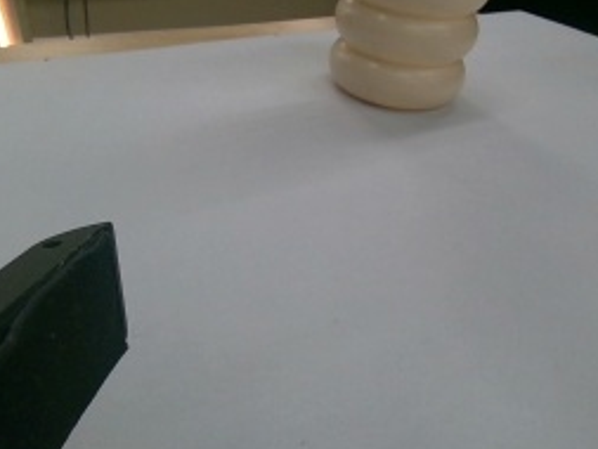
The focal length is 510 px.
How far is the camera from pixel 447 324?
0.204m

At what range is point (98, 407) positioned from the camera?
0.161 meters

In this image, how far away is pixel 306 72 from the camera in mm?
417

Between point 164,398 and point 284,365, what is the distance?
0.042 meters

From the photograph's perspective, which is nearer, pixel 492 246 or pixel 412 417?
pixel 412 417

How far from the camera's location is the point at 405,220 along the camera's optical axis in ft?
0.858

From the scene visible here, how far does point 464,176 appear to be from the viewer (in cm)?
30.6

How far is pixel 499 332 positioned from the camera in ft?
0.668

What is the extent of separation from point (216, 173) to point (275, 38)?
0.246 m

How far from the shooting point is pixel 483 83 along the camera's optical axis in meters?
0.438

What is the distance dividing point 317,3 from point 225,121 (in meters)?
1.663

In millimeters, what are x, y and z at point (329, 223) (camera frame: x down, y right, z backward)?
(-1, 15, -253)

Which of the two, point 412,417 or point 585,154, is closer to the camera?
point 412,417

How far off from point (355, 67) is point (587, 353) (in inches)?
9.58

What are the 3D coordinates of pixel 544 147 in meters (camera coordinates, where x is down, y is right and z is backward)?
(-0.053, 0.171, -0.349)

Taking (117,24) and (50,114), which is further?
(117,24)

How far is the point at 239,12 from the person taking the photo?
1.695m

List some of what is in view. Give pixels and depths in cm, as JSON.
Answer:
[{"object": "cup", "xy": [412, 27], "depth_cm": 33.2}]
